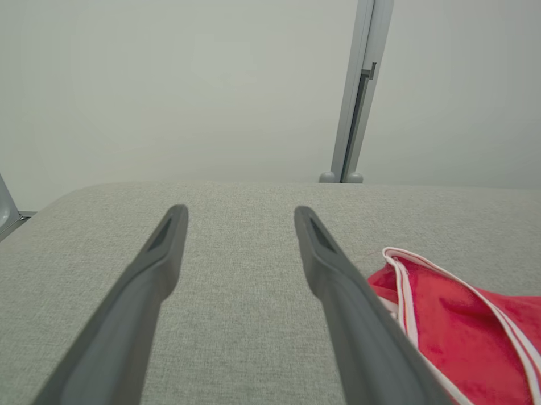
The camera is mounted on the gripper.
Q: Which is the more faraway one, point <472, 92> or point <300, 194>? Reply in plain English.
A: Point <472, 92> is further away.
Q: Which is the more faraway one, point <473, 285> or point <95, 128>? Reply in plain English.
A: Point <95, 128> is further away.
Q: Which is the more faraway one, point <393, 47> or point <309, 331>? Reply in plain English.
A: Point <393, 47> is further away.
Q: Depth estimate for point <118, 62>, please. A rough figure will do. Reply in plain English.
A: 611 mm, roughly.
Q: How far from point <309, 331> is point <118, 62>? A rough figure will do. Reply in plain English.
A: Looks like 700 mm.
